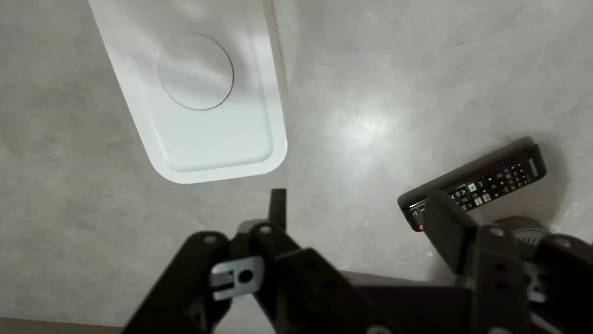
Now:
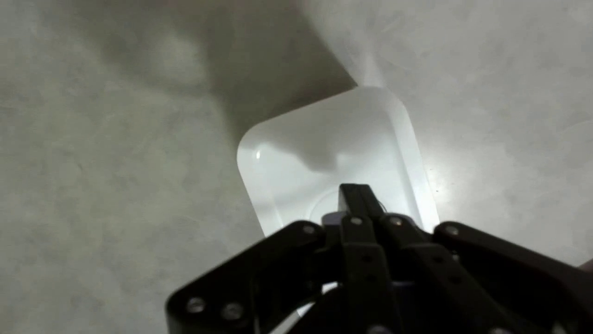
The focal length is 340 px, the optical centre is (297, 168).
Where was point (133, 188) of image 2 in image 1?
[19, 40]
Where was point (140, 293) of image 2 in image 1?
[29, 156]
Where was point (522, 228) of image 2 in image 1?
[397, 139]
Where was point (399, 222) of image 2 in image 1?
on the gripper
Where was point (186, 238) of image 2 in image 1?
[79, 104]
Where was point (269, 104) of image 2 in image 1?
out of view
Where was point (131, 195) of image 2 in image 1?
[17, 48]
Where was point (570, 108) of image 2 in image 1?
[455, 29]
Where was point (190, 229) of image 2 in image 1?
[83, 96]
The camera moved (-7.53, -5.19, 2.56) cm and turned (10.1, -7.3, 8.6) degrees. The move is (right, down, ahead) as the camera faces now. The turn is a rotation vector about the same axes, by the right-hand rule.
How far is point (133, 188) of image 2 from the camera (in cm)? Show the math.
In image 1: (19, 40)
Lens distortion: small
With the camera's turn undone = (19, 40) rotated by (-10.1, 7.3, -8.6) degrees = (84, 147)
Parallax in x = 84 − 133 = -49 px
Pixels from centre = 84 − 297 = -213 px
Depth = (focal length × move right − pixels from centre × move ahead) ÷ parallax = (340 × (-7.53) − (-213) × 2.56) ÷ (-49) = (-2560.2 − (-545.28)) ÷ (-49) = -2014.92 ÷ (-49) = 41.1 cm
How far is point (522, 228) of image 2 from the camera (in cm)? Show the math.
In image 1: (397, 139)
Lens distortion: small
With the camera's turn undone = (397, 139) rotated by (-10.1, 7.3, -8.6) degrees = (444, 180)
Parallax in x = 444 − 522 = -78 px
Pixels from centre = 444 − 297 = 147 px
Depth = (focal length × move right − pixels from centre × move ahead) ÷ parallax = (340 × (-7.53) − 147 × 2.56) ÷ (-78) = (-2560.2 − 376.32) ÷ (-78) = -2936.52 ÷ (-78) = 37.6 cm
